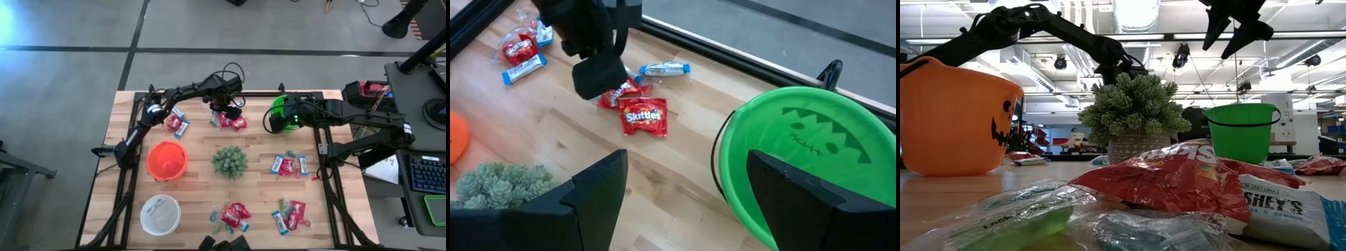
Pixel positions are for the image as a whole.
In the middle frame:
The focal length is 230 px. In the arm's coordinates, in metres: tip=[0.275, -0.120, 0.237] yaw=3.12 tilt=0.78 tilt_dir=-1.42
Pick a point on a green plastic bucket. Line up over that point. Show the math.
Green plastic bucket: at (799, 154)
Where the gripper would land: (706, 202)
Error right in the image ≈ 0.136 m
Error up in the image ≈ 0.063 m
Image right, in the arm's axes = (cos(yaw), sin(yaw)) = (cos(3.12), sin(3.12)) = (-1.000, 0.022)
Image up, in the arm's axes = (-sin(yaw), cos(yaw)) = (-0.022, -1.000)
Move = error right * image right + error up * image up = 0.136 * (-1.000, 0.022) + 0.063 * (-0.022, -1.000) = (-0.137, -0.060) m
New position = tip + move = (0.275, -0.120) + (-0.137, -0.060) = (0.138, -0.180) m
Distance to move = sqrt((-0.137)^2 + (-0.060)^2) = 0.150 m
Lined up to begin with (within 0.02 m)? 0.150 >= 0.02, so no
